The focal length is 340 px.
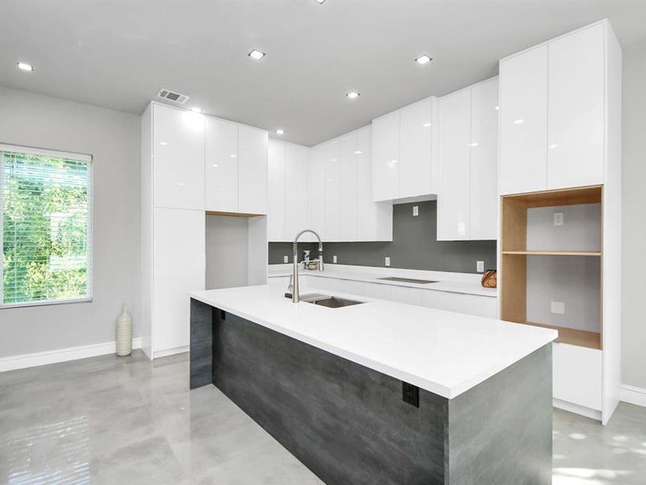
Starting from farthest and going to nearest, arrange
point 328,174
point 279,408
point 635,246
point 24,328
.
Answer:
point 328,174
point 24,328
point 635,246
point 279,408

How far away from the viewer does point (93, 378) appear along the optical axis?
10.9ft

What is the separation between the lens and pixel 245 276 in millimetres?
5136

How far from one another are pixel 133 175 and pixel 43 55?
1.50 m

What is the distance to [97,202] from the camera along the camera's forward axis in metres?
4.00

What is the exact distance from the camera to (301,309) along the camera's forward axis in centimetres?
215

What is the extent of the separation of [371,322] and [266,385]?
3.18 ft

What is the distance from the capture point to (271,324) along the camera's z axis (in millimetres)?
1858

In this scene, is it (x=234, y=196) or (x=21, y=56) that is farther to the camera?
(x=234, y=196)

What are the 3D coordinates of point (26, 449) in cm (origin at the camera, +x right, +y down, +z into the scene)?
(-183, 128, 219)

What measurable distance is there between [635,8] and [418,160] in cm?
198

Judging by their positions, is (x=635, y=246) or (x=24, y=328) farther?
(x=24, y=328)

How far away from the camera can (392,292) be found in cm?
384

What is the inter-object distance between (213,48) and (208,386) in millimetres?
2834

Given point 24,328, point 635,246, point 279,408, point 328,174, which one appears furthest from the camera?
point 328,174

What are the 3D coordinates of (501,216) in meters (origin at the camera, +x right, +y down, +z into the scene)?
(1.52, -0.22, 2.86)

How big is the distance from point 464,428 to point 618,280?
239 cm

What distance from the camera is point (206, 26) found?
250 cm

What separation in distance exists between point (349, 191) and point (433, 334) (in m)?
3.48

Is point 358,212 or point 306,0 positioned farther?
point 358,212

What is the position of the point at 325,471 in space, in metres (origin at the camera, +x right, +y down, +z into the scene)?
(0.02, 1.21, 1.81)

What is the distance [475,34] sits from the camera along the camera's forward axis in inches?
99.2

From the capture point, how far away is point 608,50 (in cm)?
232
